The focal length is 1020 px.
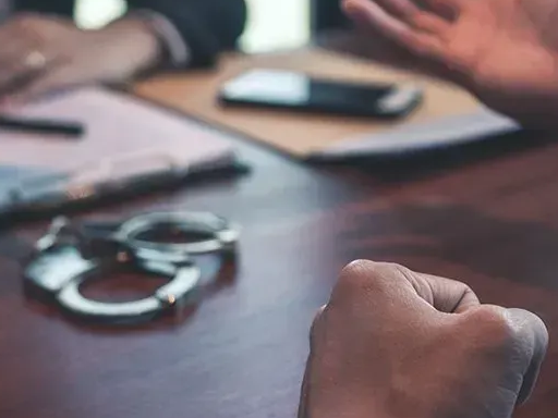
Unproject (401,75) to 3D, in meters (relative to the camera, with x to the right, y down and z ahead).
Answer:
(0.13, -0.14, 1.04)

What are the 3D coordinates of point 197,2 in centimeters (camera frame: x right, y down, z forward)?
(-10, -25, 122)

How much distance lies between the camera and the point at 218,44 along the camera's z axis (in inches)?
45.6

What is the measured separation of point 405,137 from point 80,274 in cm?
34

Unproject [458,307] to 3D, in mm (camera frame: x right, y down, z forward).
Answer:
(74, 40, 428)

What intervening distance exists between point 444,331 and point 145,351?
19cm

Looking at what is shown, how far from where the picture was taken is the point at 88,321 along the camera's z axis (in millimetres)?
552

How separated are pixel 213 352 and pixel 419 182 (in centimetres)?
31

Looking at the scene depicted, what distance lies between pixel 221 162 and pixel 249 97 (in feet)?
0.57

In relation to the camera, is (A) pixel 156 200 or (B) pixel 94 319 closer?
(B) pixel 94 319

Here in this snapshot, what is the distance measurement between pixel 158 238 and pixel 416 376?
1.06 ft

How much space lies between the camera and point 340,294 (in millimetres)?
404

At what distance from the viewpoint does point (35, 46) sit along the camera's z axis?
3.14ft

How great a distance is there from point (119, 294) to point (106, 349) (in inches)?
2.7

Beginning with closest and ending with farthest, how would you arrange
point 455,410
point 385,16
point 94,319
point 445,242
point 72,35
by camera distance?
point 455,410, point 94,319, point 445,242, point 385,16, point 72,35

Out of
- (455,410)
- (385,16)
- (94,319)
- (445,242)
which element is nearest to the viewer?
(455,410)

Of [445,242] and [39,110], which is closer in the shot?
[445,242]

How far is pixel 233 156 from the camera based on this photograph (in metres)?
0.79

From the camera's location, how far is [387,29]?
2.65 ft

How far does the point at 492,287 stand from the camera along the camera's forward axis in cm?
60

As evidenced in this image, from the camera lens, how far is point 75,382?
49 centimetres

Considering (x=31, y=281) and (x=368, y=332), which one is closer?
(x=368, y=332)

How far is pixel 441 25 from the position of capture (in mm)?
783
